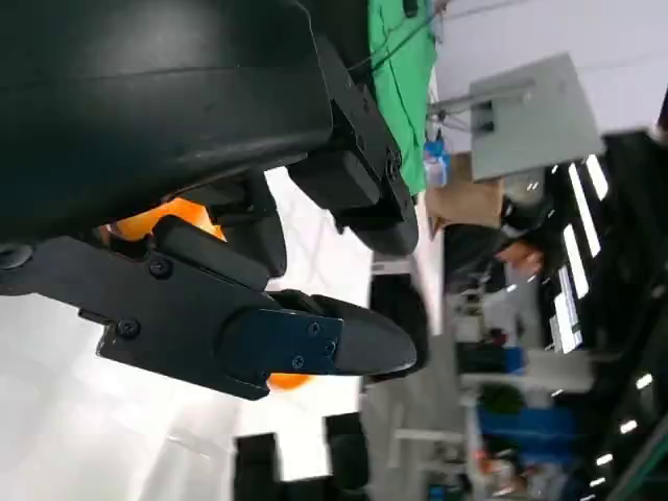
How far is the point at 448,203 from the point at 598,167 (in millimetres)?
4146

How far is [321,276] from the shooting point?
0.628 metres

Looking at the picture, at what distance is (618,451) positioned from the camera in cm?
414.8

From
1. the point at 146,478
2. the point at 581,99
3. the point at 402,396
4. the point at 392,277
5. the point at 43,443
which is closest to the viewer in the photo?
the point at 43,443

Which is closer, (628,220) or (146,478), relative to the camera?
(146,478)

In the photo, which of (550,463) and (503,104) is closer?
(503,104)

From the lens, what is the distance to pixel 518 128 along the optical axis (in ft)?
4.174

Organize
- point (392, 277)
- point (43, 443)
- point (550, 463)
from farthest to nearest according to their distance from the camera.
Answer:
point (550, 463) > point (392, 277) > point (43, 443)

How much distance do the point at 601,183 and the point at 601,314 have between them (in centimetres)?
150.0

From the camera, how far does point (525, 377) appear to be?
16.330 ft

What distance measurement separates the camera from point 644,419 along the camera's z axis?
150.74 inches

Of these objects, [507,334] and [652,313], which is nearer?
[652,313]

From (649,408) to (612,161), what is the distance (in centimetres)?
242.3

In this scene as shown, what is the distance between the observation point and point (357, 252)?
81.5 cm

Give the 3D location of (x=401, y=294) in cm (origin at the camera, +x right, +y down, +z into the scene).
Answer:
(22.0, 15.3, 146.4)

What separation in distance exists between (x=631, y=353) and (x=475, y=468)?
78.80 inches

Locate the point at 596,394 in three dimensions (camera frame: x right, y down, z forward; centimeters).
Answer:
(295.3, 163.9, 467.1)

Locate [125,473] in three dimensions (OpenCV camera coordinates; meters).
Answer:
(-0.140, 0.146, 0.266)

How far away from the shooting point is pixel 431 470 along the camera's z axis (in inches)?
172.82

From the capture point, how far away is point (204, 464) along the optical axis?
0.336 m

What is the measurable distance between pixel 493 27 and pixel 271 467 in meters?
2.149

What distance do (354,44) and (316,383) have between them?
578mm

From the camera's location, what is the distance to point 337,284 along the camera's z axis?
0.692m
